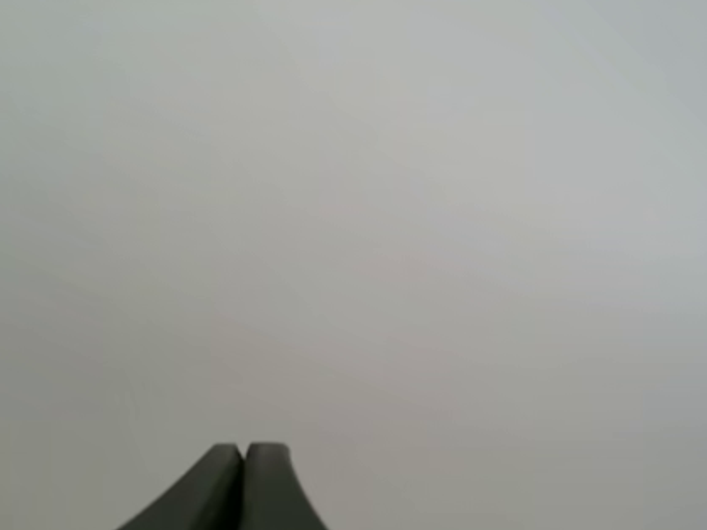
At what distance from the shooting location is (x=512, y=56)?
0.319m

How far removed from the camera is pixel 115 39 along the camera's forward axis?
1.066 feet

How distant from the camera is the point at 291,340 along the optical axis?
33.1 cm

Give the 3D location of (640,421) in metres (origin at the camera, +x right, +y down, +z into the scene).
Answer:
(0.144, 0.079, 0.332)

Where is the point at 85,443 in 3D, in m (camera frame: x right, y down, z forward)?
(-0.142, 0.094, 0.335)

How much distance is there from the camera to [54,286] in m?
0.332

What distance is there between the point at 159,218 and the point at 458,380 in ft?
0.564

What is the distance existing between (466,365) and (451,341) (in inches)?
0.57

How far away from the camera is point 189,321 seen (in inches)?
13.04

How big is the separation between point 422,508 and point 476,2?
253 mm

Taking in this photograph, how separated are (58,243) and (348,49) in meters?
0.177

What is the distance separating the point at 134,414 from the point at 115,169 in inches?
4.99

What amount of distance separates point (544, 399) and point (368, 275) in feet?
0.356

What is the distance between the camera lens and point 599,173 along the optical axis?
323 mm

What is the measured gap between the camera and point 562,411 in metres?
0.332

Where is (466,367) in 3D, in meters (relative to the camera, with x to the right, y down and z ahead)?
(0.057, 0.052, 0.331)

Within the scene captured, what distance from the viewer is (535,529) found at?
337 millimetres

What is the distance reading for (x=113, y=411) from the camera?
1.095 feet
